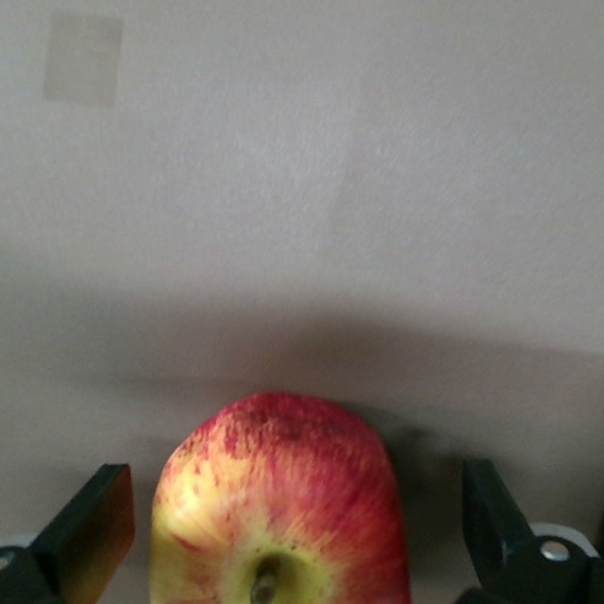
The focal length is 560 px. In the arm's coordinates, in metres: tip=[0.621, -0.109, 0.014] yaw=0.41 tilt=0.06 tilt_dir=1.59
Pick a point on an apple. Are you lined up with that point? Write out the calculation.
Apple: pixel (275, 509)
Where the gripper would land: (300, 474)
Offset right in the picture ~ -0.004 m
Offset up in the picture ~ 0.005 m (measured in the arm's xy plane; from this camera angle, the point appears below the landing spot)
Picture right, in the arm's axes = (cos(yaw), sin(yaw)) = (cos(0.41), sin(0.41)) = (0.917, 0.399)
Picture up, in the arm's axes = (-sin(yaw), cos(yaw)) = (-0.399, 0.917)
Move = offset right * picture right + offset up * picture up = -0.004 * (0.917, 0.399) + 0.005 * (-0.399, 0.917) = (-0.006, 0.003) m
New position = tip + move = (0.621, -0.109) + (-0.006, 0.003) = (0.615, -0.106) m
Length of the move = sqrt((-0.006)**2 + 0.003**2) = 0.007 m
Lined up (within 0.02 m)? 0.007 < 0.02, so yes
